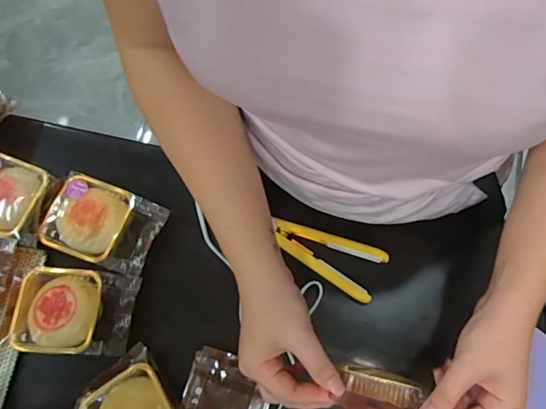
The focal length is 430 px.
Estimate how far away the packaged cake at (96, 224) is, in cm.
50.7
